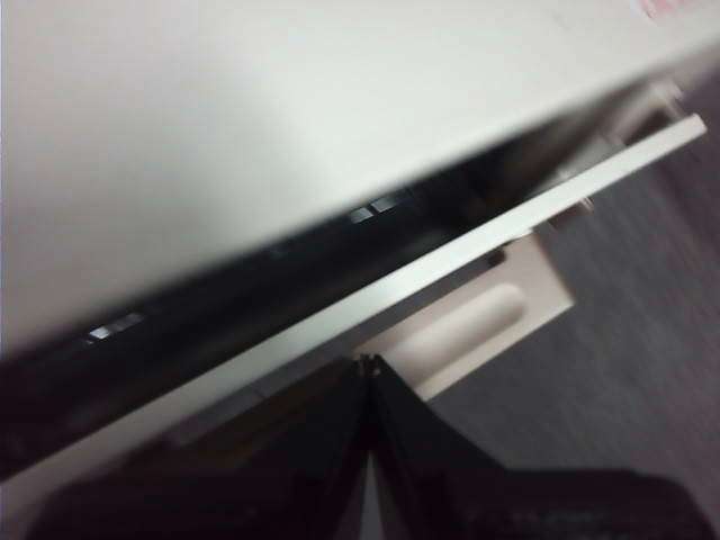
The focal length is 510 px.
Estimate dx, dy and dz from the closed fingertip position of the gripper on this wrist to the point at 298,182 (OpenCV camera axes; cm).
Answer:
(-1.8, -5.1, 0.0)

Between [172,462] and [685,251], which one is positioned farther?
[685,251]

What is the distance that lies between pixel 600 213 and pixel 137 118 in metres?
0.350

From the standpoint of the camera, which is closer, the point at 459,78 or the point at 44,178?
the point at 44,178

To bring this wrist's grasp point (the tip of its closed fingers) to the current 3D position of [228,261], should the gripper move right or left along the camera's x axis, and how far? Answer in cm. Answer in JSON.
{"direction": "left", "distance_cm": 3.3}

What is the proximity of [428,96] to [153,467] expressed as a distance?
0.386 ft

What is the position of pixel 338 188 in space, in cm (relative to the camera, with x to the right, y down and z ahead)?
(-0.8, -2.0, 12.5)

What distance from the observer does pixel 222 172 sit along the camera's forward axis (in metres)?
0.121

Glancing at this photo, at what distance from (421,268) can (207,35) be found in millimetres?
82

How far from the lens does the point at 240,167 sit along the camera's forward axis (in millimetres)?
122

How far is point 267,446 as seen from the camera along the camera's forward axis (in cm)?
8.8

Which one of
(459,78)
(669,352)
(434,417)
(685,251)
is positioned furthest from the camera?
(685,251)

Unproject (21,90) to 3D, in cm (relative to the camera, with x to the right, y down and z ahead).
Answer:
(-8.1, -4.2, 11.9)

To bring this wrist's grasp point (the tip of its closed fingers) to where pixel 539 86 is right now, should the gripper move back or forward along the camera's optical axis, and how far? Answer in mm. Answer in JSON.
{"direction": "forward", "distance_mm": 23}

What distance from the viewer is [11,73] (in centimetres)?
12.0

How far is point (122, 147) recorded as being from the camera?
119mm

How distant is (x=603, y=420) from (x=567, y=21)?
0.852 feet

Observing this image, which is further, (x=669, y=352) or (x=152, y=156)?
(x=669, y=352)

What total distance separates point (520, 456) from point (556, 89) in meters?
0.237

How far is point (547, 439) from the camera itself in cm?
31.8

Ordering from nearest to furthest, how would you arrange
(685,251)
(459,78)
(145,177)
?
(145,177) → (459,78) → (685,251)

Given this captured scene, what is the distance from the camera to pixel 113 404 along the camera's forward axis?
0.543 feet

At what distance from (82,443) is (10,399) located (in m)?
0.063

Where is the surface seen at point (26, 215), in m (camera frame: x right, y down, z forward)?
(-0.073, -0.012, 0.110)

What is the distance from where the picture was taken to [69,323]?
0.107 m

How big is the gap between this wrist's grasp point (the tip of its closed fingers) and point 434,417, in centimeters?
2.9

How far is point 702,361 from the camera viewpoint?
1.175 feet
